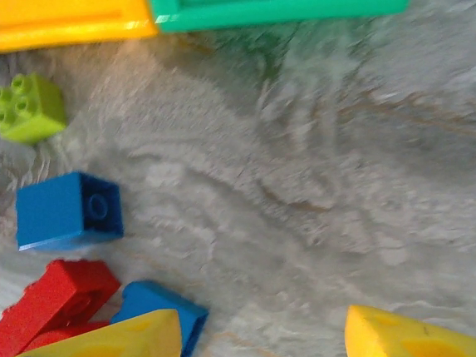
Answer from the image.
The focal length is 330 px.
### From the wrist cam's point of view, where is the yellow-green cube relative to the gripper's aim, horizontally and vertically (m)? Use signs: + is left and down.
(0.134, -0.041)

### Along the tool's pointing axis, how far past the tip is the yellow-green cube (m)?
0.122

